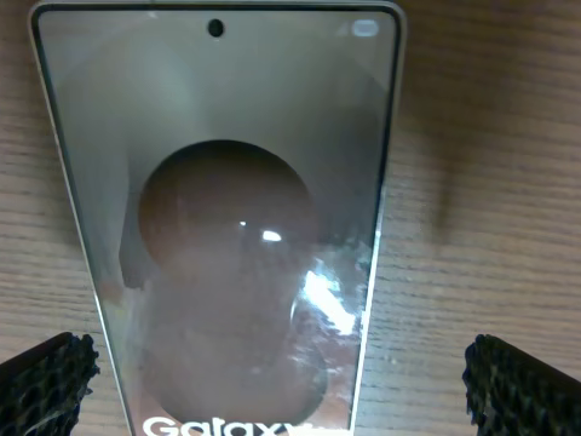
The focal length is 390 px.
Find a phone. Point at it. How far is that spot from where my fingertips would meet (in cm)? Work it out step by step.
Where the fingertips would meet: pixel (276, 357), depth ≈ 9.5 cm
Phone: pixel (222, 101), depth ≈ 8.8 cm
Ahead = object depth - fingertip depth = 8.8 - 9.5 = -0.7 cm
Right of the fingertips ≈ -1.2 cm
Down from the fingertips ≈ -6.0 cm
Straight-line distance = √(ahead² + right² + down²) = √((-0.7)² + (-1.2)² + (-6.0)²) = 6.2 cm
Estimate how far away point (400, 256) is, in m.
0.117
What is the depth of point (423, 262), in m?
0.118
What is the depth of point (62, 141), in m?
0.092
